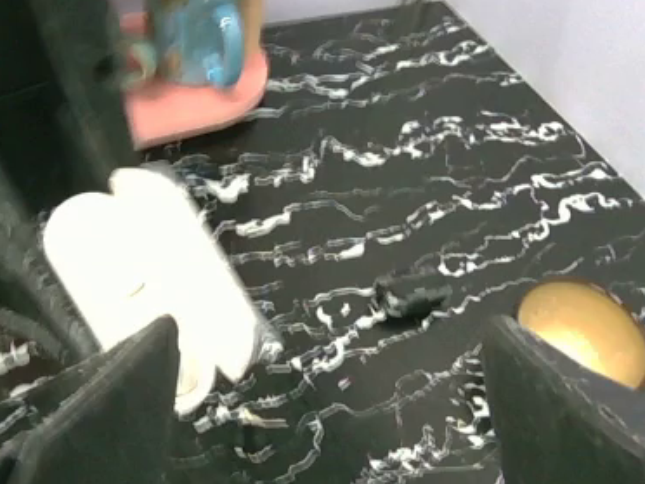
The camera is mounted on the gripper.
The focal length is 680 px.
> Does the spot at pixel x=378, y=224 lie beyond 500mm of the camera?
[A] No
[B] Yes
[B] Yes
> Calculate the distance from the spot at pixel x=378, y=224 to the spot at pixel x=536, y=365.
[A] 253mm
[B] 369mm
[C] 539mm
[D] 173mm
[C] 539mm
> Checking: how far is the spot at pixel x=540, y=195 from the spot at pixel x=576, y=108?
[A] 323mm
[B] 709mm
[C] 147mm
[C] 147mm
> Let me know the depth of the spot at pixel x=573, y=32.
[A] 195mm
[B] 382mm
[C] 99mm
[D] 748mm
[D] 748mm
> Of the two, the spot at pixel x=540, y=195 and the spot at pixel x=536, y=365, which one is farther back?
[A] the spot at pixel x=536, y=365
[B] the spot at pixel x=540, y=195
[B] the spot at pixel x=540, y=195
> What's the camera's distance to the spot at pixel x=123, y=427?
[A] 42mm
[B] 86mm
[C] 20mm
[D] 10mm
[B] 86mm
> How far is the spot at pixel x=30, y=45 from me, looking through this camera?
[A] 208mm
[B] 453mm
[A] 208mm
